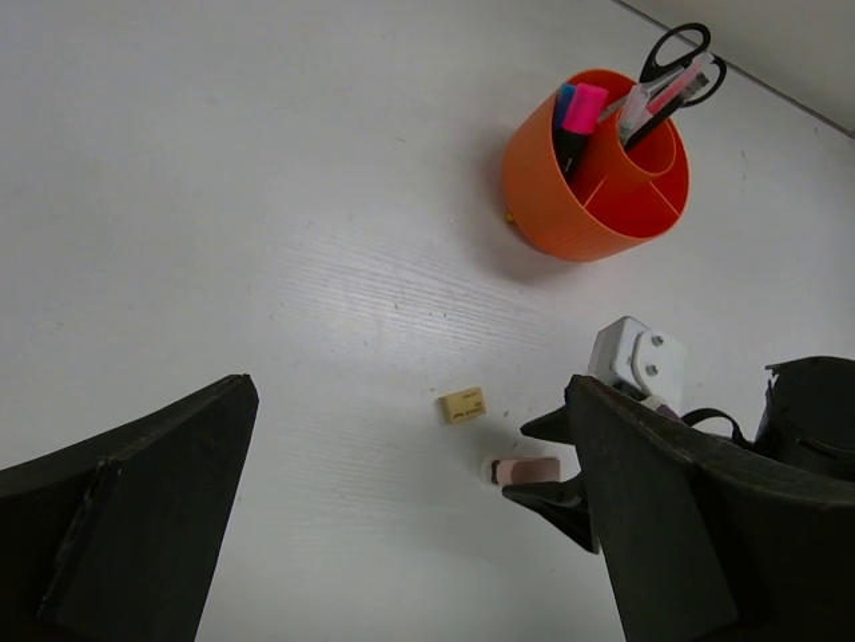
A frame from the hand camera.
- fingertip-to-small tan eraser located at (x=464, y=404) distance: 273 mm
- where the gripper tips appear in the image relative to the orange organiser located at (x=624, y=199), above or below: below
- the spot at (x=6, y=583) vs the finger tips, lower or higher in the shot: lower
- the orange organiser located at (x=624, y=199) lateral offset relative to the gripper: right 171 mm
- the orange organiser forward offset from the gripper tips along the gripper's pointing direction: 280 mm
